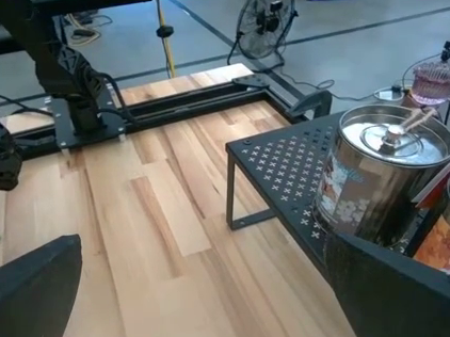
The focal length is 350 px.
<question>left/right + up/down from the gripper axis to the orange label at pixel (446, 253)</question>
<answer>right: 15 cm, down: 5 cm</answer>
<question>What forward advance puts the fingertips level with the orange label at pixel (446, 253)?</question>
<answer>8 cm</answer>
